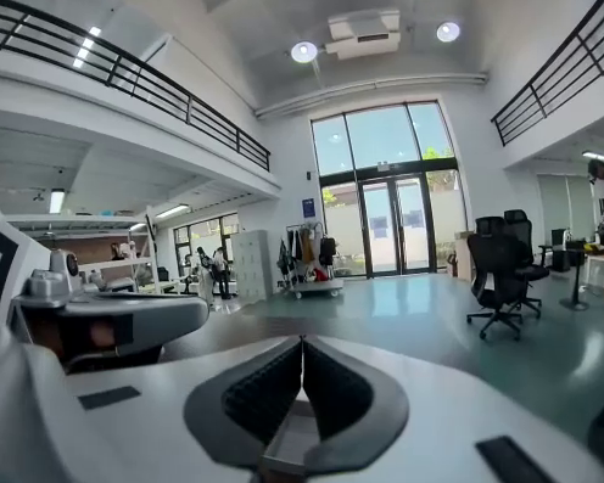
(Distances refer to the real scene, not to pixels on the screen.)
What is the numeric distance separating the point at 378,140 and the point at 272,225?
3.586m

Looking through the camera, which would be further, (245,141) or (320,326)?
(245,141)

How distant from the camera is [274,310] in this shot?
3225mm

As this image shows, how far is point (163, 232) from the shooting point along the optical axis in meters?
5.845

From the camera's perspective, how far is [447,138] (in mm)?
3641

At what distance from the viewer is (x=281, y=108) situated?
4.257 meters

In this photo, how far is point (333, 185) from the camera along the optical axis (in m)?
4.617

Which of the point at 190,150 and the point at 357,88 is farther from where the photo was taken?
the point at 357,88

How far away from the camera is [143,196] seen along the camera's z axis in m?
3.094

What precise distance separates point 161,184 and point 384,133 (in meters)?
5.326

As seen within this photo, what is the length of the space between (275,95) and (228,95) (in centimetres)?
157.3

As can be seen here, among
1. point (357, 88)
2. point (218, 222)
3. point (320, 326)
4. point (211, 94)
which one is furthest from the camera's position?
point (218, 222)

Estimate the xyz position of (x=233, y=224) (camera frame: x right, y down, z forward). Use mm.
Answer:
(-2066, -514, 5292)

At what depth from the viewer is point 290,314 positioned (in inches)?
117.77

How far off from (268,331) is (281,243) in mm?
3668

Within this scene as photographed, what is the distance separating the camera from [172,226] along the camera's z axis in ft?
18.729

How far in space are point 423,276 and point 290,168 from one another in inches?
168.79

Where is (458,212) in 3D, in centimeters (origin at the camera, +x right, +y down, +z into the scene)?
(390.3, -73.9, 371.9)

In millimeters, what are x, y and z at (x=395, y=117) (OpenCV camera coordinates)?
(2480, -3326, 4031)

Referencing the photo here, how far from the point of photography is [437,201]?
12.739 feet

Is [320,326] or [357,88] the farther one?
[357,88]

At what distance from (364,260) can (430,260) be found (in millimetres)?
1686

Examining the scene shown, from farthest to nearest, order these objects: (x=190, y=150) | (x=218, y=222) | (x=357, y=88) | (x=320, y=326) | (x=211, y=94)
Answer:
(x=218, y=222) → (x=357, y=88) → (x=211, y=94) → (x=190, y=150) → (x=320, y=326)
